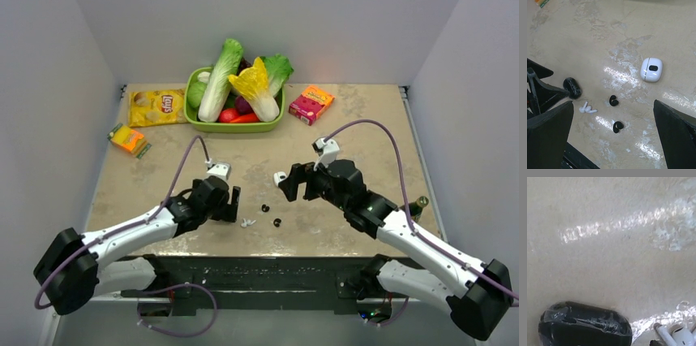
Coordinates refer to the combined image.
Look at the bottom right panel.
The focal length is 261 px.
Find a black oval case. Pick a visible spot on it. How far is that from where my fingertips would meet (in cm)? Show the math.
Where the fingertips would meet: pixel (576, 343), depth ≈ 14.8 cm
Black oval case: pixel (585, 332), depth ≈ 17.6 cm
Ahead = object depth − fingertip depth = 17.6 − 14.8 = 2.8 cm
Right of the fingertips ≈ 0.5 cm
Down from the fingertips ≈ -0.3 cm
Distance = √(ahead² + right² + down²) = √(2.8² + 0.5² + (-0.3)²) = 2.9 cm
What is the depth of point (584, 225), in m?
0.192
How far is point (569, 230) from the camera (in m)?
0.191
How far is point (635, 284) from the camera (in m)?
0.200
